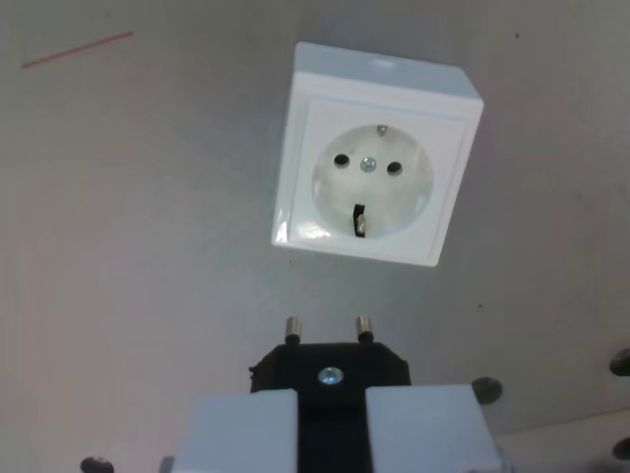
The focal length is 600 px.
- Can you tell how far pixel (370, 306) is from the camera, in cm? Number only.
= 27.4
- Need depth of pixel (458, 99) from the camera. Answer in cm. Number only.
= 18.4
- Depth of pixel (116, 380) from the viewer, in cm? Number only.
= 29.5
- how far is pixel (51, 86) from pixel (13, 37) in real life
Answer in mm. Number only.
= 21
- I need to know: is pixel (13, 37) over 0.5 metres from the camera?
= No
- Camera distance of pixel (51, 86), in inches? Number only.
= 9.0
